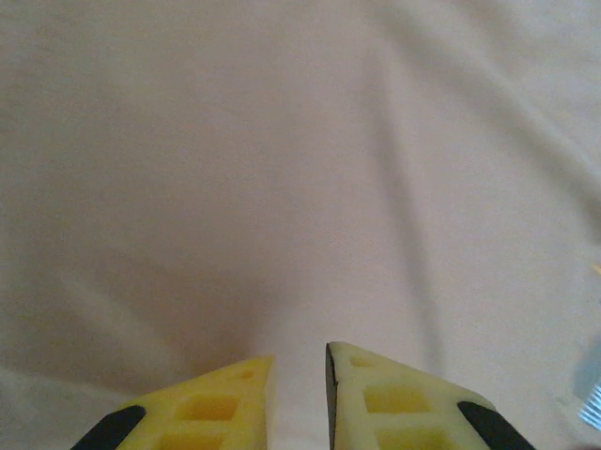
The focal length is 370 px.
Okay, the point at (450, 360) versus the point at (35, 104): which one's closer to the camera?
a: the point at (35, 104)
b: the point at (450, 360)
a: the point at (35, 104)
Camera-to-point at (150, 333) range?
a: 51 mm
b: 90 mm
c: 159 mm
b: 90 mm
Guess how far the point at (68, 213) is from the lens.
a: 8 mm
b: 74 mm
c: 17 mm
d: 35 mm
b: 74 mm
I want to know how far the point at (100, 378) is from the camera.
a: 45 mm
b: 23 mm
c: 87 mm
c: 87 mm
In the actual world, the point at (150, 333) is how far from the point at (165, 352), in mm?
7 mm
